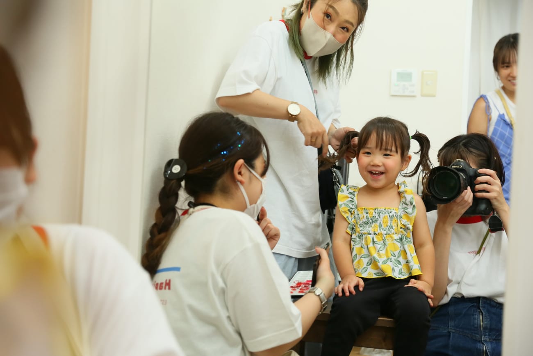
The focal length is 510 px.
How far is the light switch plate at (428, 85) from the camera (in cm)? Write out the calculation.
Edges: (429, 70), (428, 96)
True size ≈ 12.4 cm
Size in pixels = √((429 - 428)² + (96 - 70)²) = 26 px
Distance = focal length × true size / size in pixels = 510 × 12.4 / 26 = 243.2 cm
